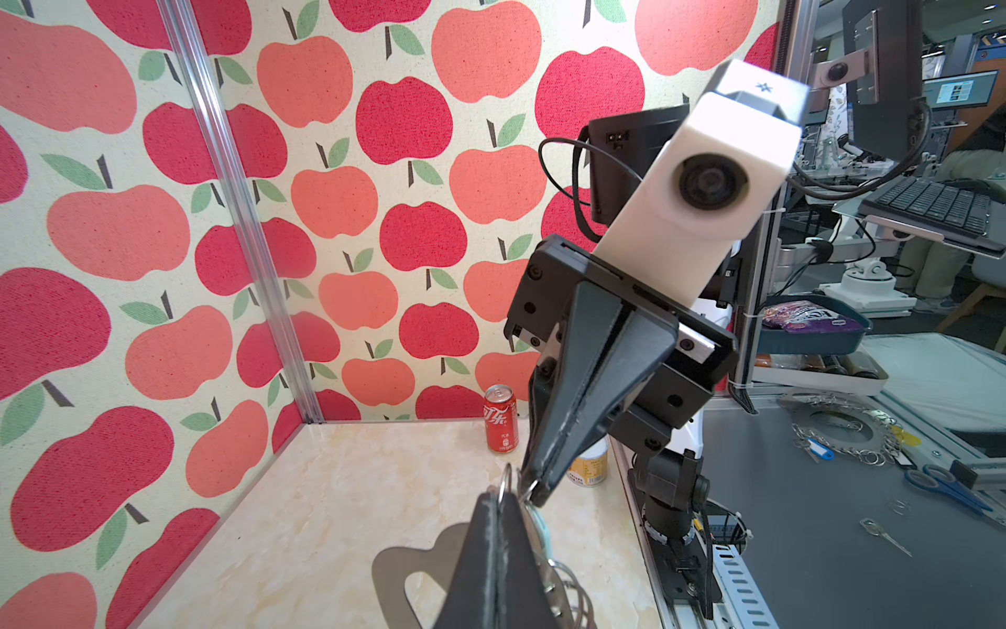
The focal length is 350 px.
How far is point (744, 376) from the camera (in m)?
0.766
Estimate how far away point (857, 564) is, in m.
0.464
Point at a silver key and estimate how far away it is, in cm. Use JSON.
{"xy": [875, 529], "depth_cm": 50.0}
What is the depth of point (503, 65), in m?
0.621
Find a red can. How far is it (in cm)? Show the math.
Location: (501, 404)
Edge pixels: (497, 384), (503, 452)
Size in the image = √((503 - 497)² + (452 - 384)²) = 68 px
True size ≈ 12.8 cm
Depth = focal length × true size / size in the image = 350 × 12.8 / 68 = 65.9 cm
